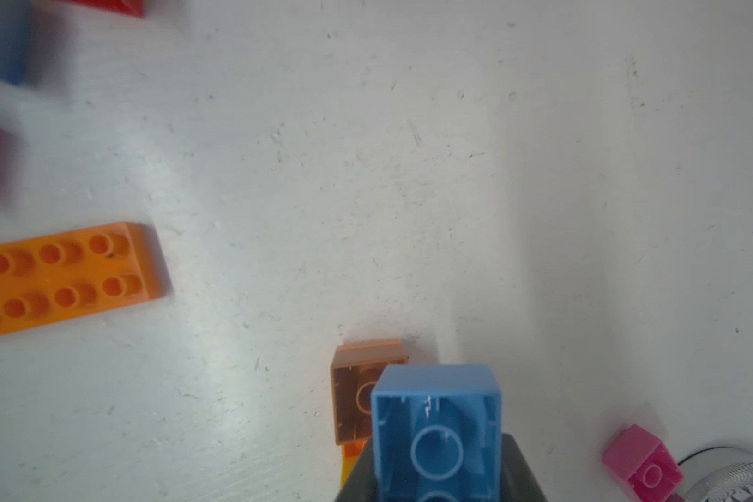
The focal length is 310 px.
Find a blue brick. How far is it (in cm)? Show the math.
Pixel: (435, 404)
Edges: (374, 451), (500, 451)
Apparent size = 500 - 374 = 126 px
Actual size ~ 3.0 cm
Distance from the camera = focal length * actual size / apparent size = 310 * 3.0 / 126 = 7.4 cm
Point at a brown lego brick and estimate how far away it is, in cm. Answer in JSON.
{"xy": [361, 361], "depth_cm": 14.0}
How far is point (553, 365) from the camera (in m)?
0.190
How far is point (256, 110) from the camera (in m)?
0.147
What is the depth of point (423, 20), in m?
0.164
